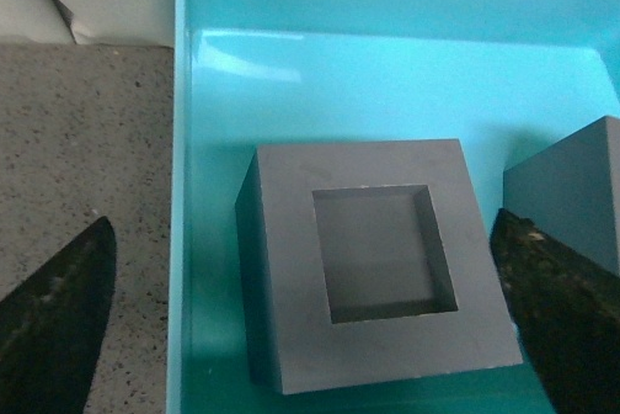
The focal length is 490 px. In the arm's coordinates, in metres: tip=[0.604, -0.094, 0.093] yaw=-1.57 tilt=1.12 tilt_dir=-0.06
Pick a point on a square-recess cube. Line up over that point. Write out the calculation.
Square-recess cube: pixel (374, 264)
Spot straight below the gripper: (224, 362)
Offset right in the image ≈ 0.050 m
Offset up in the image ≈ 0.025 m
Image right, in the arm's axes = (cos(yaw), sin(yaw)) = (cos(-1.57), sin(-1.57)) = (0.001, -1.000)
Image up, in the arm's axes = (-sin(yaw), cos(yaw)) = (1.000, 0.001)
Move = offset right × image right + offset up × image up = 0.050 × (0.001, -1.000) + 0.025 × (1.000, 0.001) = (0.025, -0.050) m
Target = tip + move = (0.604, -0.094) + (0.025, -0.050) = (0.629, -0.144) m
Length of the move = √(0.025² + (-0.050)²) = 0.056 m
Lined up already (within 0.02 m)? 0.056 ≥ 0.02, so no
